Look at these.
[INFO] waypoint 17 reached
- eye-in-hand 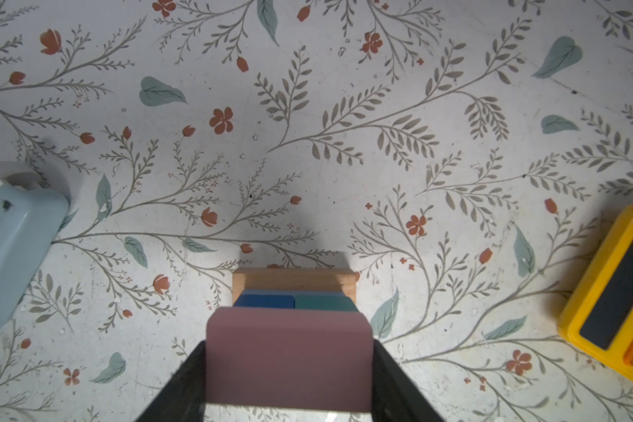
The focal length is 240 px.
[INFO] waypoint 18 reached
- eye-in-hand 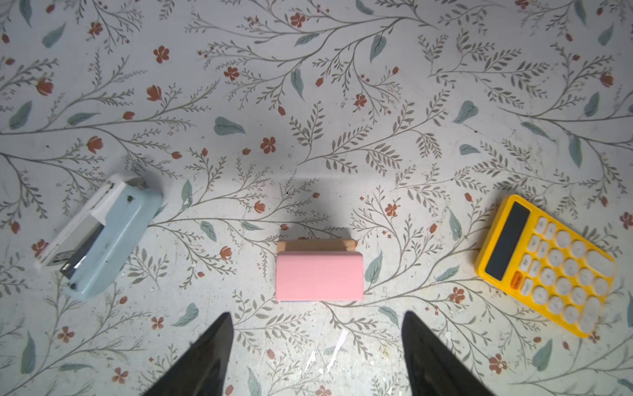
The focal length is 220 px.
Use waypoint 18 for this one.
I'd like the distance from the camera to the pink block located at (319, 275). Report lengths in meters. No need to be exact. Estimated at 0.15 metres.
